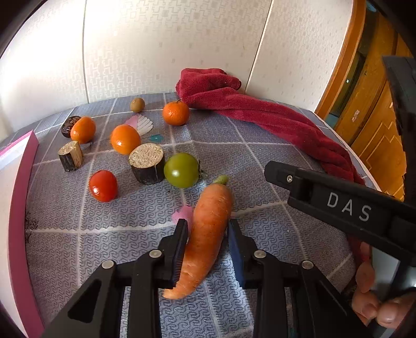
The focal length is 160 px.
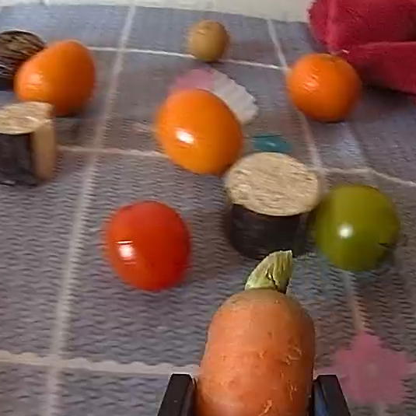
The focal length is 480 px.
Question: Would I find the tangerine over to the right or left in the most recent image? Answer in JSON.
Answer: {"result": "right"}

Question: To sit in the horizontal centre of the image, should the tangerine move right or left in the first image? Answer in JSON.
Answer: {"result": "right"}

